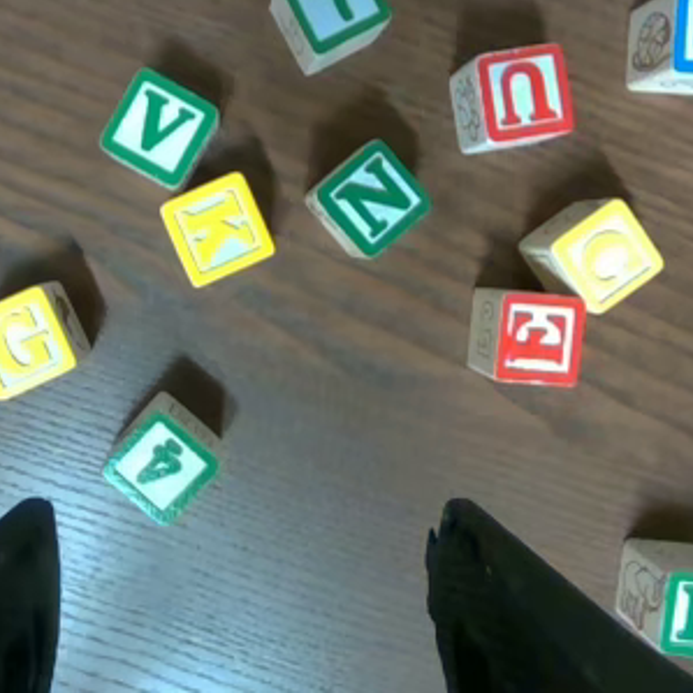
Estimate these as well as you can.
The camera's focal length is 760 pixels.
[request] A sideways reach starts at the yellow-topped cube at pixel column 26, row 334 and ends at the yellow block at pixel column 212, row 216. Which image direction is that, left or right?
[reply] right
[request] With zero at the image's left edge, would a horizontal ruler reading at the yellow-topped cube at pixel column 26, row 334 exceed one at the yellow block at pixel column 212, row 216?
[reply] no
